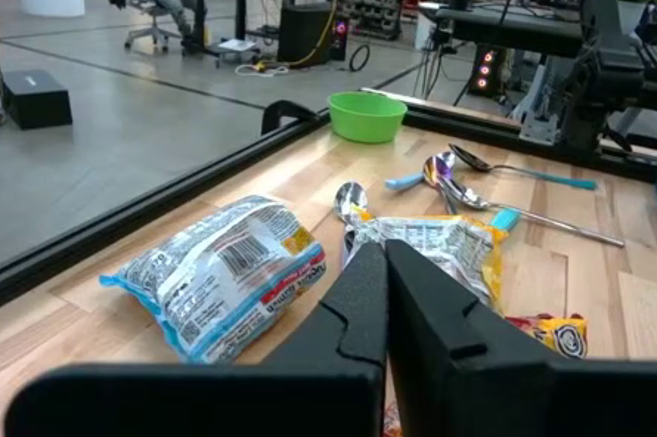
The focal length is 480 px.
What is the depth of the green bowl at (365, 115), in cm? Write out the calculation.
Actual size ≈ 10.7 cm
Opposite edges: (331, 117), (403, 117)
Size in pixels = 403 - 331 = 72 px
Distance from the camera = focal length · actual size / size in pixels = 480 · 10.7 / 72 = 71.3 cm
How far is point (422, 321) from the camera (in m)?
0.07
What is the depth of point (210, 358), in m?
0.28
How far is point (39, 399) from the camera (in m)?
0.04
